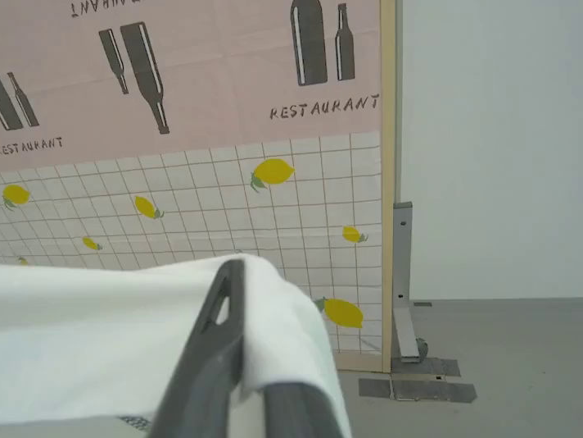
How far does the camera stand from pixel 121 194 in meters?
0.813

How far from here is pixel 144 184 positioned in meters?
0.792

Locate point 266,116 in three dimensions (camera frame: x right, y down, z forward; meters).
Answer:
(-0.044, -0.174, 0.694)

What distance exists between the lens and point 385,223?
77.4 cm

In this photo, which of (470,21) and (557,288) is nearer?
(470,21)

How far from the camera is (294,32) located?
0.621 metres

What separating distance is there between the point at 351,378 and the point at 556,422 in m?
0.407

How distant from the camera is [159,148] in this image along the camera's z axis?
0.746 m

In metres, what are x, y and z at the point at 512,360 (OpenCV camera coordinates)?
(0.500, 0.324, 0.990)

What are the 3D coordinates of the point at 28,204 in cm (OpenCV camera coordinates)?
(-60.2, -3.5, 85.2)

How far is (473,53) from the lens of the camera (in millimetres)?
792

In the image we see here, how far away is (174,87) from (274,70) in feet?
0.573

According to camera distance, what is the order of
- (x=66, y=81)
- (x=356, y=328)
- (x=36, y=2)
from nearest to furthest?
(x=36, y=2) < (x=66, y=81) < (x=356, y=328)

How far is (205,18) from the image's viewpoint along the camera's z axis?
620 millimetres

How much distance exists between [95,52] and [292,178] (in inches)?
16.01

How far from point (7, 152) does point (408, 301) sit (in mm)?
1010

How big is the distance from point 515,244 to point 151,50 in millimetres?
876

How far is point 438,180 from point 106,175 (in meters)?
0.702

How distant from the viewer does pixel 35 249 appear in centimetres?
93.0

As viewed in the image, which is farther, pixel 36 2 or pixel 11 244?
pixel 11 244

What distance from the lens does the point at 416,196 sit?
3.127 ft

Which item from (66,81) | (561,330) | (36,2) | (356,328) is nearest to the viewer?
(36,2)

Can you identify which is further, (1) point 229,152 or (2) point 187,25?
(1) point 229,152
